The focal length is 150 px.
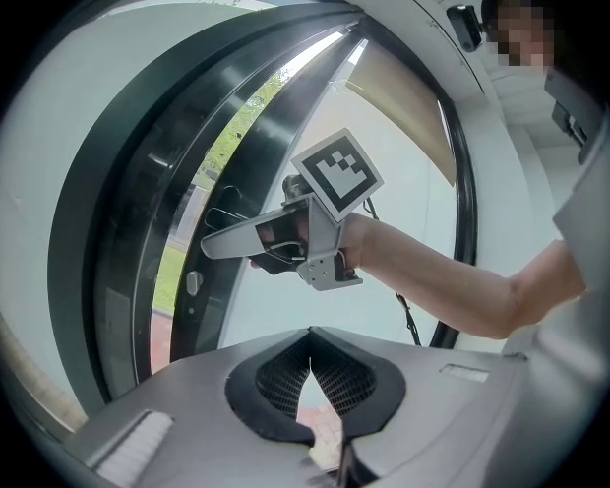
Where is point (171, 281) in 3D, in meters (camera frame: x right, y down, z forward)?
(-0.162, 0.046, 0.141)

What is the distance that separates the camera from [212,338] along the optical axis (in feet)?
0.537

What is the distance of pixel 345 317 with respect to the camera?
24.9 centimetres

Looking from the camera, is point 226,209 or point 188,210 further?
point 226,209

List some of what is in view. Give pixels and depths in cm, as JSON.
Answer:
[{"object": "handle", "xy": [219, 216], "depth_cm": 16.5}]

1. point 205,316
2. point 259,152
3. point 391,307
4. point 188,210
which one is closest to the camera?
point 188,210

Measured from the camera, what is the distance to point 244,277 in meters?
0.189

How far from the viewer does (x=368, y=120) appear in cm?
29.4

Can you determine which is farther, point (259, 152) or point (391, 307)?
point (391, 307)

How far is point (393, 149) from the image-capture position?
12.52 inches

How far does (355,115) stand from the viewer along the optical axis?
0.278 meters

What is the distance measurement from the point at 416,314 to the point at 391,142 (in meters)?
0.473

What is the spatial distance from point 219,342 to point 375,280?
29.0cm

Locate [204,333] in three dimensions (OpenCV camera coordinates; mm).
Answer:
(-136, 121, 159)

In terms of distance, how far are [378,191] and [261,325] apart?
1.083 feet

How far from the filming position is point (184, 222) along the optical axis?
14.0cm

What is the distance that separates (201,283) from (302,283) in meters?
0.140

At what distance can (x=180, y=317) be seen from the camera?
14.7 cm
